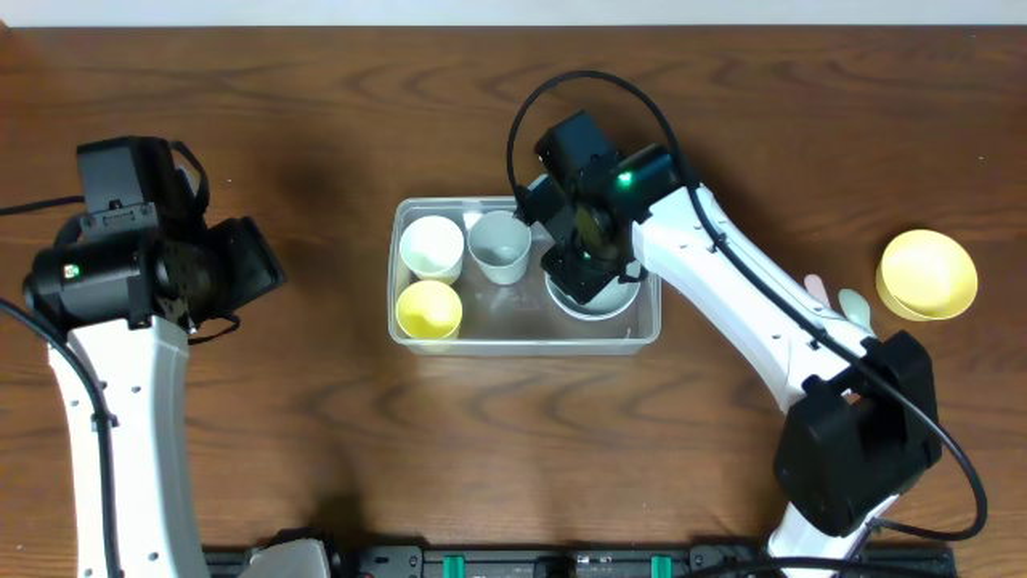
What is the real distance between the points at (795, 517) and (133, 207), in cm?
54.9
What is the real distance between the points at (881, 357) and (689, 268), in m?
0.137
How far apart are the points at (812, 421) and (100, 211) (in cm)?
47.3
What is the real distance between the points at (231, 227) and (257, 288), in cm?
5.5
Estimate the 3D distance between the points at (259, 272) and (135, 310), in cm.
19.3
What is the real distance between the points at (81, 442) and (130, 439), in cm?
2.7
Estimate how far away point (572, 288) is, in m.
0.727
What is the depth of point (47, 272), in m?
0.430
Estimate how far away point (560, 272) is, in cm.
73.0
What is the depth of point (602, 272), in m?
0.717
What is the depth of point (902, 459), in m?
0.478
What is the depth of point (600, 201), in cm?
57.3
